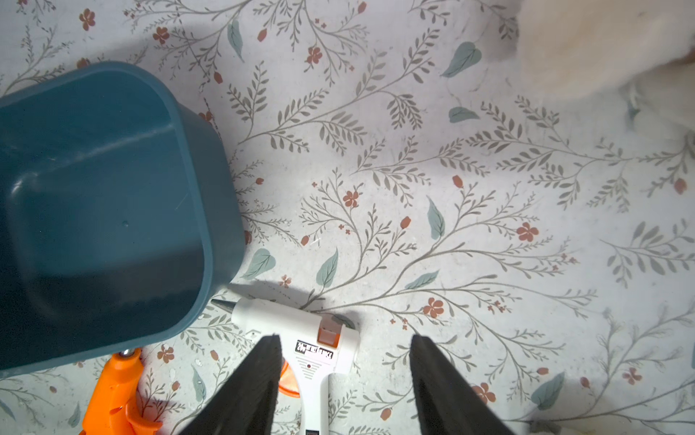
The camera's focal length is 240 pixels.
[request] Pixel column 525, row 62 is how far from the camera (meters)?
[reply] 0.14 m
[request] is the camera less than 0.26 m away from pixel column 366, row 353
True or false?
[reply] true
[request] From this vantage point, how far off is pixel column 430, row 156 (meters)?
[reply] 0.19 m
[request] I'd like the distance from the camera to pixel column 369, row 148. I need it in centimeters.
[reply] 20 cm
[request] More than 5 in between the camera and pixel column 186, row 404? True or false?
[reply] true
